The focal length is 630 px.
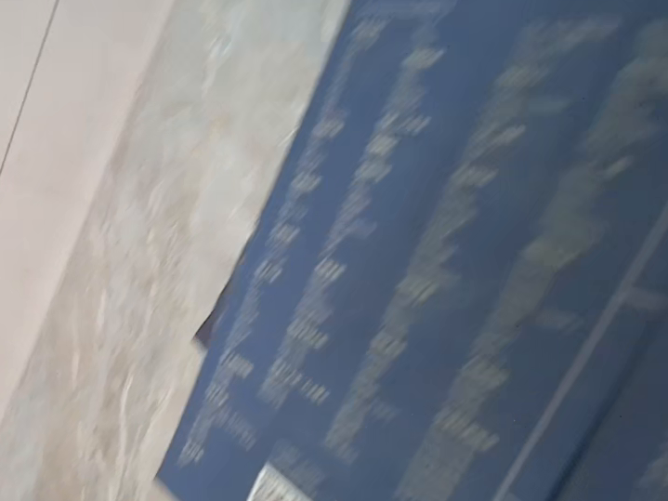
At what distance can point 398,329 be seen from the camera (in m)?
0.234

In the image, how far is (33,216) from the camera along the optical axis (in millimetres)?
497

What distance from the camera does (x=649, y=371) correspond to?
182 mm

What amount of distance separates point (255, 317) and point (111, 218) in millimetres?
232

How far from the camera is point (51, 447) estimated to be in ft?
1.500

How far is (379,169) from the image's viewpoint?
26.2 centimetres

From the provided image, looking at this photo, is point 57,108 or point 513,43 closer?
point 513,43

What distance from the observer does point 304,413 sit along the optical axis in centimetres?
25.1

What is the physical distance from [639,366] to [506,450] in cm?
3.9

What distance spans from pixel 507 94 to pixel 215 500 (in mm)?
180

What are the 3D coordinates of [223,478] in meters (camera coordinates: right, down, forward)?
(-0.047, 0.094, 0.270)

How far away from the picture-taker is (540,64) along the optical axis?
23.4 centimetres

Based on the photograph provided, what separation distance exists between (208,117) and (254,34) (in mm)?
50

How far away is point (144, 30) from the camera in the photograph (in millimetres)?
503

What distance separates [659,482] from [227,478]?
157mm

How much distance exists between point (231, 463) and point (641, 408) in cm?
15.3

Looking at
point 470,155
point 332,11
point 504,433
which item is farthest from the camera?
point 332,11

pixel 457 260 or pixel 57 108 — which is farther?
pixel 57 108

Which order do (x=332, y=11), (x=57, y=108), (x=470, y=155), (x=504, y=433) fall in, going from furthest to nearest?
(x=57, y=108) > (x=332, y=11) > (x=470, y=155) > (x=504, y=433)

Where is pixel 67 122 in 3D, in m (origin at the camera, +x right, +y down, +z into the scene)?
(-0.211, -0.100, 0.490)

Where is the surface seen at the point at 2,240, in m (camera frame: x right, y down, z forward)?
(-0.275, -0.015, 0.486)

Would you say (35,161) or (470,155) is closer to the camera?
(470,155)

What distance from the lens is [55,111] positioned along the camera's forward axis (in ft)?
1.578
